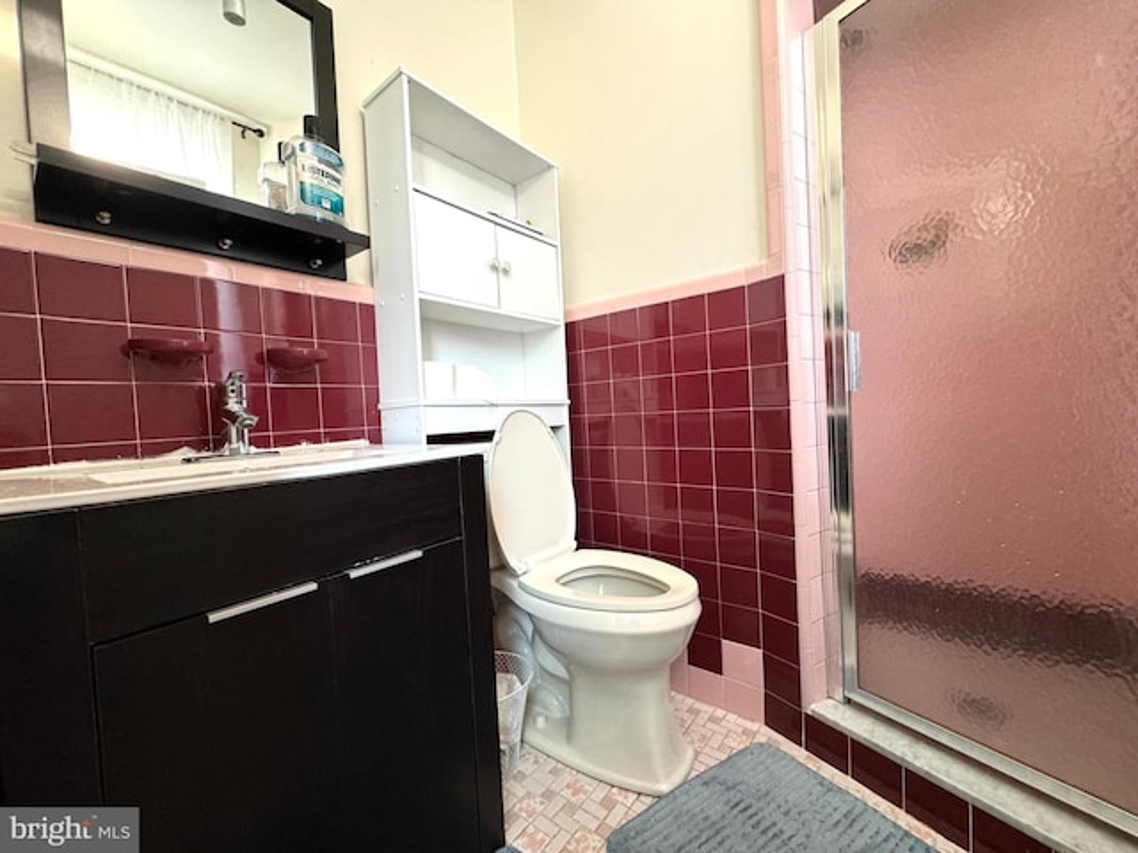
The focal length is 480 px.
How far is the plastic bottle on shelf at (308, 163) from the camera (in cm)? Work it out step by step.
Endpoints: (307, 114), (324, 220)
Physical size ~ 25.6 cm
Apparent size = sqrt((324 - 307)**2 + (220 - 114)**2) = 107 px
Distance from the camera = focal length * physical size / apparent size = 480 * 25.6 / 107 = 114.8 cm
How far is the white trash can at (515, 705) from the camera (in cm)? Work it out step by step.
Endpoints: (509, 651), (509, 776)
Physical size ~ 31.0 cm
Apparent size = 776 - 651 = 125 px
Distance from the camera = focal length * physical size / apparent size = 480 * 31.0 / 125 = 119.0 cm
